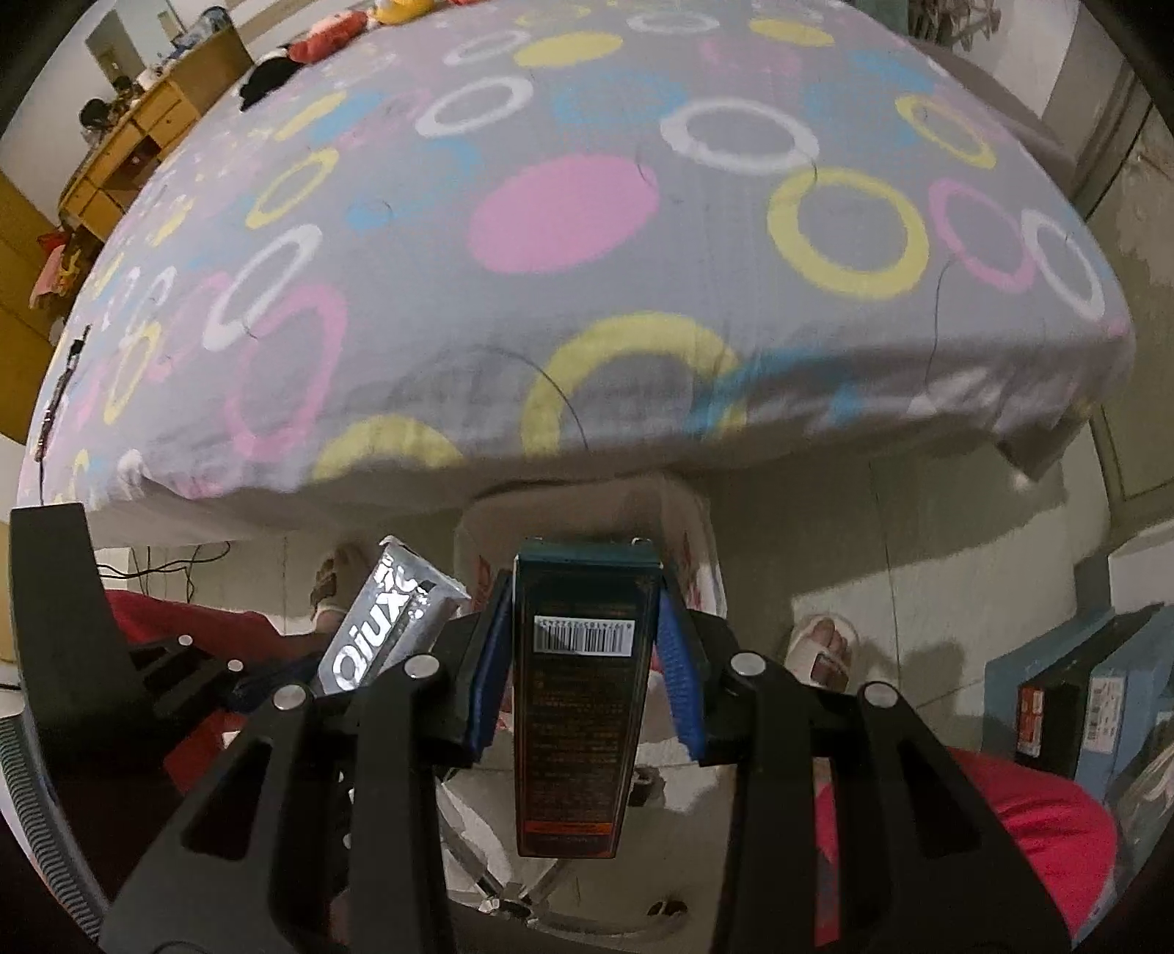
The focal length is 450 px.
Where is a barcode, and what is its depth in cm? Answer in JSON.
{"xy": [556, 634], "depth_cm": 10.6}
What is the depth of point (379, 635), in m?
0.160
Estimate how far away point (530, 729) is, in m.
0.109
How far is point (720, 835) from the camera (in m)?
0.462
